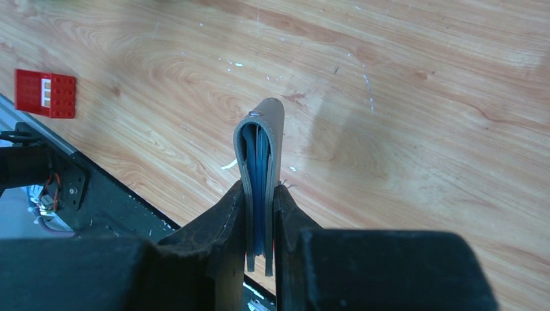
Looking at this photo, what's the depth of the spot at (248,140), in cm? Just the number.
11.6
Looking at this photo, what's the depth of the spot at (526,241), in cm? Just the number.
20.9
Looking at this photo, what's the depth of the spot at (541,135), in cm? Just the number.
20.0
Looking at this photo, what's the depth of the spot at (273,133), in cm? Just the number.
11.6
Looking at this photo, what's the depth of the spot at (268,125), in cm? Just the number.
11.4
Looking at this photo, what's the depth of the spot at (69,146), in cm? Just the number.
44.1
